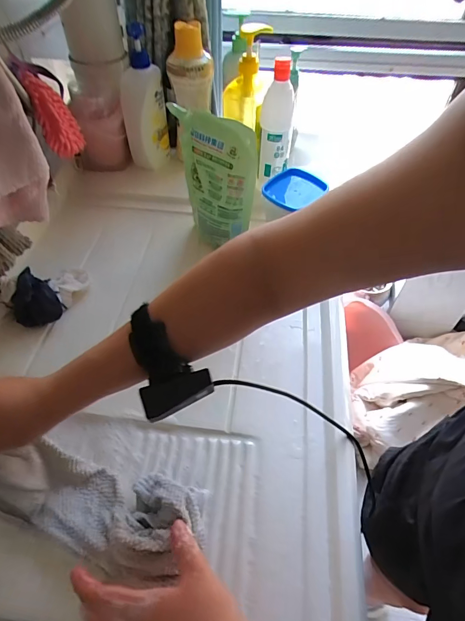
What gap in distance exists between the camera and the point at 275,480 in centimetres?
44.3

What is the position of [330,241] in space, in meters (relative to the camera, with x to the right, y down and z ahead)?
(0.075, -0.053, 0.285)

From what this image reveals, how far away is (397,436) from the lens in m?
1.189

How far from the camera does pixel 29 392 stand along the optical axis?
1.143 feet

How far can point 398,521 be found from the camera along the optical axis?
20.64 inches

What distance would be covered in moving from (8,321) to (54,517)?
0.294m

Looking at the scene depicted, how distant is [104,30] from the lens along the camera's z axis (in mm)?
690

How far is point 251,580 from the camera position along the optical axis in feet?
1.253

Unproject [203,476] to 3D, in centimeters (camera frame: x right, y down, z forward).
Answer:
(-3.6, 20.1, 45.2)

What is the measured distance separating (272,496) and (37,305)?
1.345 feet

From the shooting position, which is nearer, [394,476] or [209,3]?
[394,476]

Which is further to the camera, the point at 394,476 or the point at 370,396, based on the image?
the point at 370,396

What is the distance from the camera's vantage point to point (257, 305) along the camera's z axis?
1.105ft

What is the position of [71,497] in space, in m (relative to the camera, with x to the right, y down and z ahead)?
(-0.183, 0.213, 0.426)

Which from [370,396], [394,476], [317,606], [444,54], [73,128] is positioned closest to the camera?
[317,606]

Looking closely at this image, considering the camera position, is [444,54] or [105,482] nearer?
[105,482]

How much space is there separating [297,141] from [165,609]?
907mm

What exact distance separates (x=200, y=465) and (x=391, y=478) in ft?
1.055

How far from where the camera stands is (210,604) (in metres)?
0.295

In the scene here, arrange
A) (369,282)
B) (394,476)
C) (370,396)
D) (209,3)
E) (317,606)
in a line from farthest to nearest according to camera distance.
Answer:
(370,396)
(209,3)
(394,476)
(317,606)
(369,282)

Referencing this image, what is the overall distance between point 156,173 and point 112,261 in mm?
209

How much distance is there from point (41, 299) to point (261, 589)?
458 mm

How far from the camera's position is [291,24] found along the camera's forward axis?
780 mm
